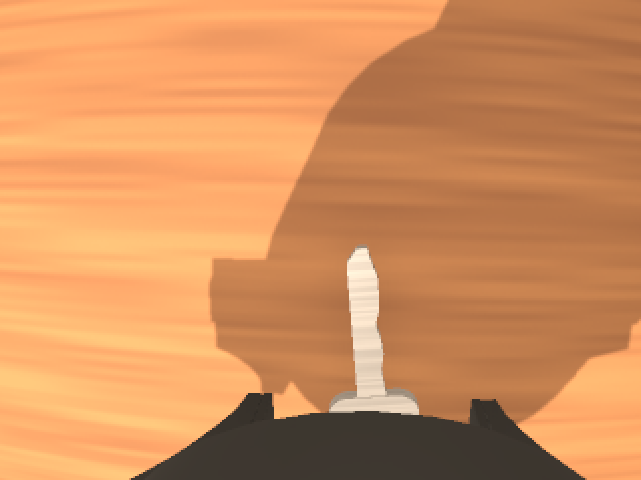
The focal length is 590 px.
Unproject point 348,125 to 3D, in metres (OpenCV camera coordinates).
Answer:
(0.005, -0.023, 0.116)

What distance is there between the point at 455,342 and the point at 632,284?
42 millimetres

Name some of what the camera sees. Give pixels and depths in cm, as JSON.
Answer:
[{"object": "key", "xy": [368, 346], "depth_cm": 12.3}]

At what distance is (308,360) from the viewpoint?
0.13 m

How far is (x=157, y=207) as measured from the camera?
0.12 meters

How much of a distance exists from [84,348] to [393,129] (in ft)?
0.28

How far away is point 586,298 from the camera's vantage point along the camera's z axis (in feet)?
0.39

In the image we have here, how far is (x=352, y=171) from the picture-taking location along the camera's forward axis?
11.8cm

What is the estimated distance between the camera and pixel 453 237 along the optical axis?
0.12 metres

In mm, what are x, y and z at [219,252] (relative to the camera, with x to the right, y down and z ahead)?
(-21, 3, 124)

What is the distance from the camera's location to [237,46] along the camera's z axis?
114mm

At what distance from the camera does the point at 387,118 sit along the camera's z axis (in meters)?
0.12

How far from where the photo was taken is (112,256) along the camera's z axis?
0.415 feet
